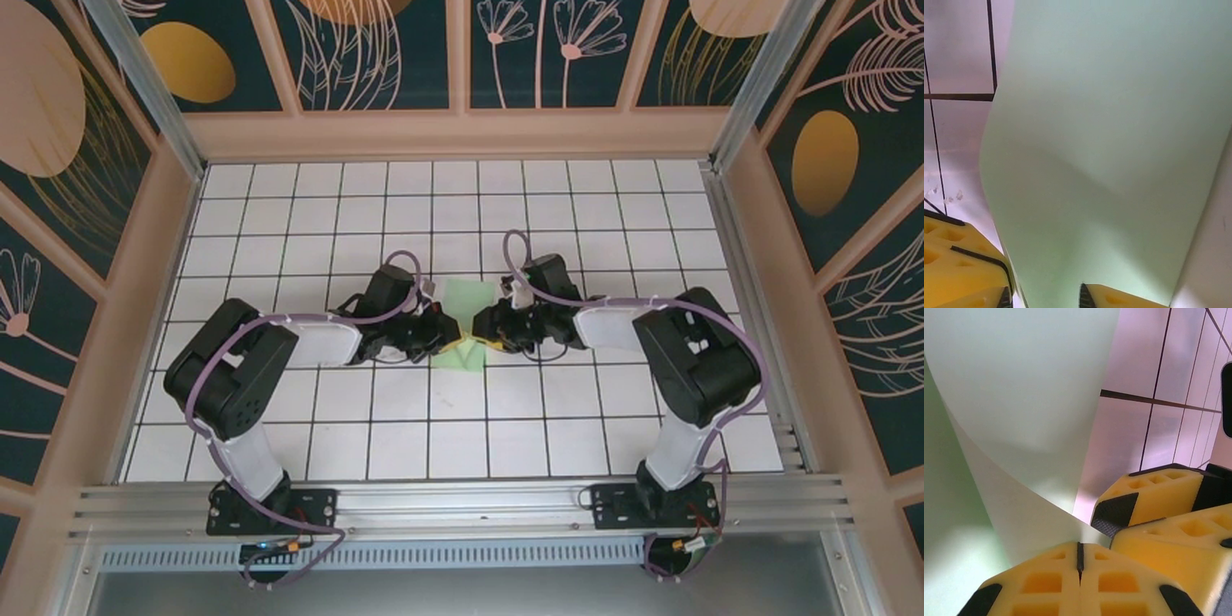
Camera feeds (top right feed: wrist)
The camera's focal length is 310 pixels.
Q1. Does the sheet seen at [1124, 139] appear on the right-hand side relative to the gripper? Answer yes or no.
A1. Yes.

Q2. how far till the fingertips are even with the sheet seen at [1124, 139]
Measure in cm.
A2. Roughly 2.7 cm.

